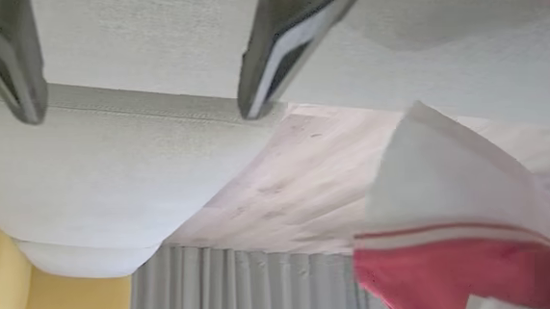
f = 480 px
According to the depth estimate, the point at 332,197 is 2.4 m from the camera.
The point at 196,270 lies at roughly 3.8 m from the camera.
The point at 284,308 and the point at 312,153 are 2.5 m apart.
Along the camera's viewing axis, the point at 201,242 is 3.6 m out.
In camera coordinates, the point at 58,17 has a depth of 0.3 m.
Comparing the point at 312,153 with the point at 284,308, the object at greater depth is the point at 284,308.
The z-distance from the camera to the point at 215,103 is 0.7 m.
